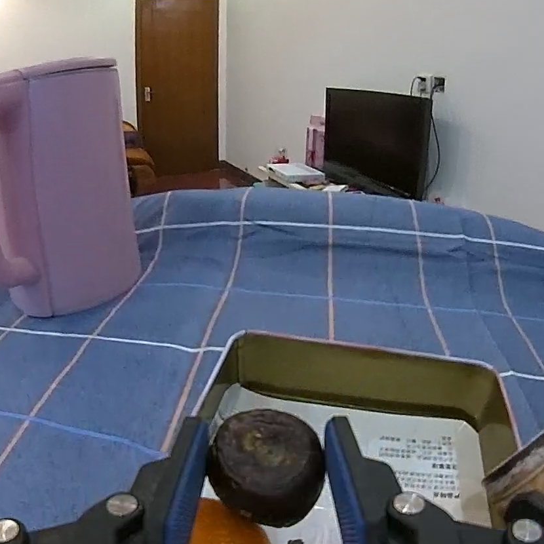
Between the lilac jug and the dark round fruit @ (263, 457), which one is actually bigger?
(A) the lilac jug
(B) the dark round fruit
A
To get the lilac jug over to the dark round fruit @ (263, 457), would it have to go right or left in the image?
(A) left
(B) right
B
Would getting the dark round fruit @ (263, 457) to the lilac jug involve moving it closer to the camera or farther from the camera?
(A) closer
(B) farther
B
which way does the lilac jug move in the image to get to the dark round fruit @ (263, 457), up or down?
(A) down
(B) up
A
